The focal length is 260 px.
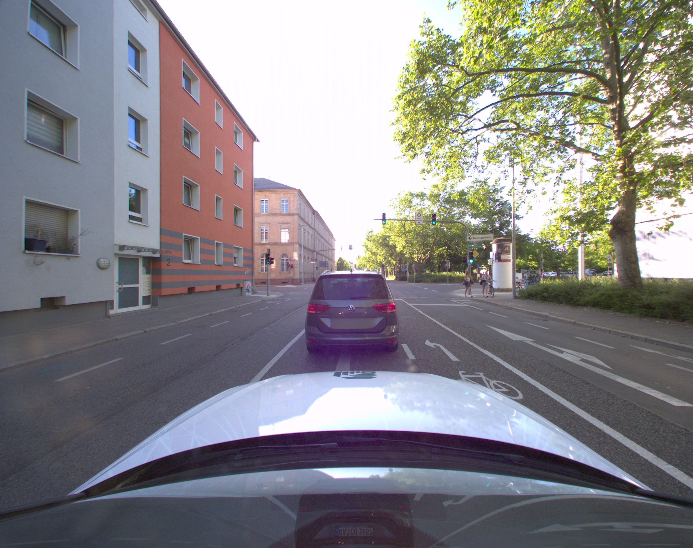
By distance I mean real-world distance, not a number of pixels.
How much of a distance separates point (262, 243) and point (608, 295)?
118ft

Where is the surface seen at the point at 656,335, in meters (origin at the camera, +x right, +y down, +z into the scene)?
(7.48, 1.52, 6.36)

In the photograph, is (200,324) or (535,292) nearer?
(200,324)

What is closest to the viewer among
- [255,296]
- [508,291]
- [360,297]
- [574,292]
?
[360,297]

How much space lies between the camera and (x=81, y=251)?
781 centimetres

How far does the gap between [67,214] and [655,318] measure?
17.9 m

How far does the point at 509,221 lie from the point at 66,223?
44.6m

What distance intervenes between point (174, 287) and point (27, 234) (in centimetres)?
533

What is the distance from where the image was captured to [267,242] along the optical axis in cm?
3766

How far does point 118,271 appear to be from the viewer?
9.47 metres

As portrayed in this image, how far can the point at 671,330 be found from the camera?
6683 mm

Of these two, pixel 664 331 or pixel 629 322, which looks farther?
pixel 629 322

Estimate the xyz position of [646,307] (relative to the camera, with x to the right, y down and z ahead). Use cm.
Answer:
(941, 111, 827)

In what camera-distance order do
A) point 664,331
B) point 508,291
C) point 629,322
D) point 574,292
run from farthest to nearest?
1. point 508,291
2. point 574,292
3. point 629,322
4. point 664,331

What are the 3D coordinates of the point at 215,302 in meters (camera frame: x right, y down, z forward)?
(-7.38, 1.59, 14.06)

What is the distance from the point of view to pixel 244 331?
739cm

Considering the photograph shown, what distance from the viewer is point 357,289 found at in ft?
15.2

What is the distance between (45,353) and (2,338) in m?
2.25

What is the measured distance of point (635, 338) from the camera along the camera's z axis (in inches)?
254

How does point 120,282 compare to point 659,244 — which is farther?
point 659,244

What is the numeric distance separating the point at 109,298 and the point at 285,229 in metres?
29.8

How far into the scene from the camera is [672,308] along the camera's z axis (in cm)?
751

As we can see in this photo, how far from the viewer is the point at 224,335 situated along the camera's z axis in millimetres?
6818
